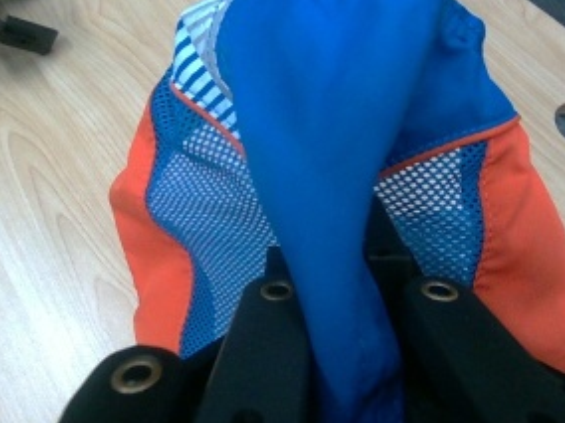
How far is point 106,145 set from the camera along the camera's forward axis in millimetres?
342

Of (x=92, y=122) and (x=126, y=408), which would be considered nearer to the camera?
(x=126, y=408)

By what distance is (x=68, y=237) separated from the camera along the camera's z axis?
1.016 ft

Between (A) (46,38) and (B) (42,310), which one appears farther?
(A) (46,38)

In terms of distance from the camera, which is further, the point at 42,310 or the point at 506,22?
the point at 506,22

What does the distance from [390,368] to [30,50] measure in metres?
0.41

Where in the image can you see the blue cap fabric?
(337, 213)

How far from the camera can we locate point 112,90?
0.36 metres

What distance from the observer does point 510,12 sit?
1.365 feet

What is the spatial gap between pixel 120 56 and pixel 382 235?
364 millimetres

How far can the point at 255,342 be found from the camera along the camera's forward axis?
0.06 metres

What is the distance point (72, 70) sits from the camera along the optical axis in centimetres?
37.3

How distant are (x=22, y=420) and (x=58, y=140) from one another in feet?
0.66

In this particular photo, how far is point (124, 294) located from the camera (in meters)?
0.29

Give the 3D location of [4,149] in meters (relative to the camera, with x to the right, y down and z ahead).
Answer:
(-0.216, -0.048, 0.338)

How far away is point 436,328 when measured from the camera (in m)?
0.06

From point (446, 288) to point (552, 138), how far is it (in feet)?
1.15

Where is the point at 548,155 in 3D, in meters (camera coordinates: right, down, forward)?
(0.217, -0.046, 0.347)
